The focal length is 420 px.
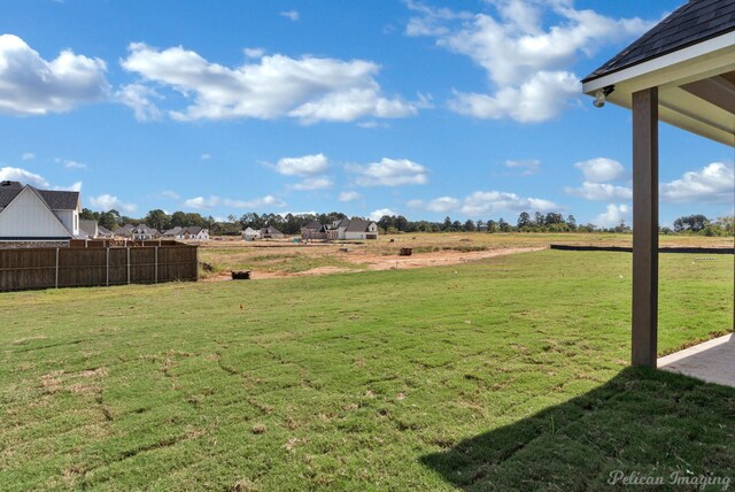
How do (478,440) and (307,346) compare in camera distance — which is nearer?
(478,440)

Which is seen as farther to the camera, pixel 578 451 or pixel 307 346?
pixel 307 346

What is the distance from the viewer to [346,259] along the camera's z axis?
33969mm

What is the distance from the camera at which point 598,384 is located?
4.33m

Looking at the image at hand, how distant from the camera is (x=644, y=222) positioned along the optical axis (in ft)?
15.0

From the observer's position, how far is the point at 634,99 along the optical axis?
4.82 m

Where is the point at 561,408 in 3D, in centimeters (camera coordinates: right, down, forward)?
(174, 146, 376)

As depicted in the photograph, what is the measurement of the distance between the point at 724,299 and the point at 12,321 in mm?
16177

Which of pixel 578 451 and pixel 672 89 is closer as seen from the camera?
pixel 578 451

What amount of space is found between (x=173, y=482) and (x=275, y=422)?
98 centimetres

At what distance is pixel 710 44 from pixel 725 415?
3400 millimetres

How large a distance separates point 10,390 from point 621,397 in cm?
638

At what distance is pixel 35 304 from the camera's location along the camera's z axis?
13.2 m

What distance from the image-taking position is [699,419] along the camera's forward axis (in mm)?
3469

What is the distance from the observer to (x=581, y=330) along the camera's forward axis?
6707mm

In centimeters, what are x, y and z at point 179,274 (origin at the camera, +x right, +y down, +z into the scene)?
(-925, 139, 2058)

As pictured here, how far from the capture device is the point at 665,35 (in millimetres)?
4660

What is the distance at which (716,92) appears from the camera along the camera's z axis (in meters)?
5.20

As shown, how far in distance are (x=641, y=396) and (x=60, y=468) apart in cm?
490

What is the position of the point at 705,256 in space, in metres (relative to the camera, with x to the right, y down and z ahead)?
(21.15, 0.68, 26.12)

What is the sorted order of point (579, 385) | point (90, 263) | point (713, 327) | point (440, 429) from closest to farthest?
point (440, 429) → point (579, 385) → point (713, 327) → point (90, 263)

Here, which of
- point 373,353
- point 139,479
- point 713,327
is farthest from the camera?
point 713,327

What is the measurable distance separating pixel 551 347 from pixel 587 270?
1513 cm
